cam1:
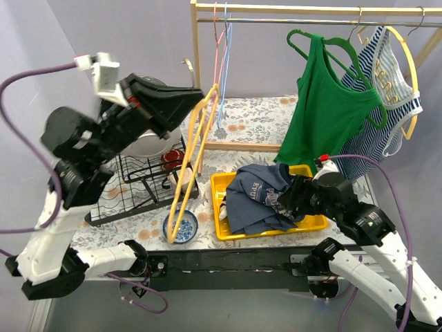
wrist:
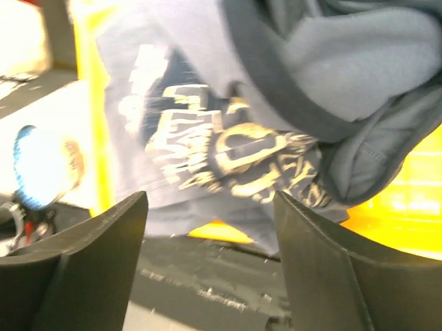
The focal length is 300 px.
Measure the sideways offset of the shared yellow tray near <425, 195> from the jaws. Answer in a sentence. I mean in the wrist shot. Lining my fingers up with the shared yellow tray near <425, 195> takes a sideways move of 7.1 inches to the right.
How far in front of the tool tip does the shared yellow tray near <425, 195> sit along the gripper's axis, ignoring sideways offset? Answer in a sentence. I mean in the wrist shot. For the fingertips to be even with the shared yellow tray near <425, 195>, the arm must advance 2.1 inches.
